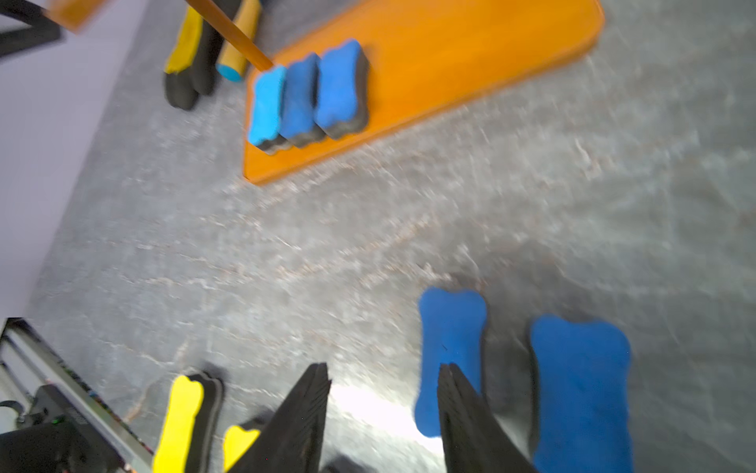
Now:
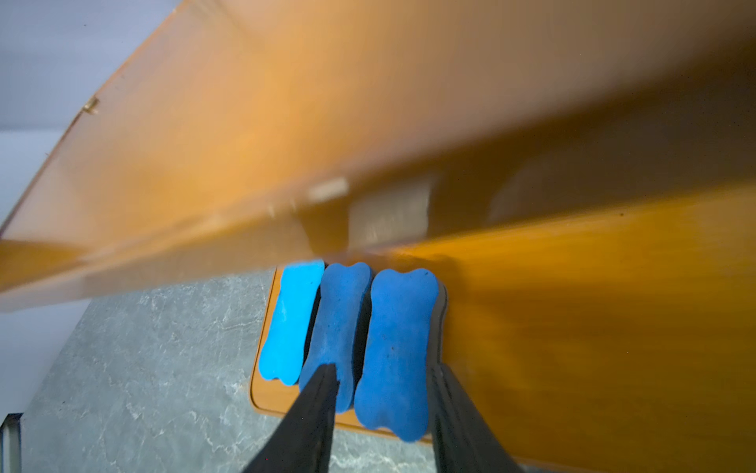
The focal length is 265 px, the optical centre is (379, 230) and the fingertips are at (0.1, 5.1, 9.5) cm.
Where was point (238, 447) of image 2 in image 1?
[243, 214]
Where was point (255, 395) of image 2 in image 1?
[249, 174]
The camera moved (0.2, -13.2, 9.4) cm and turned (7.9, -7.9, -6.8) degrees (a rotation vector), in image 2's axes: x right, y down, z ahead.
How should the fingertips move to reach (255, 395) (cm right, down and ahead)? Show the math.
Match in image 1: (249, 174)
Lens distortion: small, but non-square pixels can throw off triangulation
Depth by eye ≈ 19.2 cm
Right of the camera ≈ -9.0 cm
Down from the camera ≈ 11.2 cm
Offset = (right, down, depth) - fingertips = (-9.0, 11.2, 19.2) - (0.1, 5.1, 9.5) = (-9.1, 6.1, 9.7) cm
If I closed now, would that point be between the fingertips? no
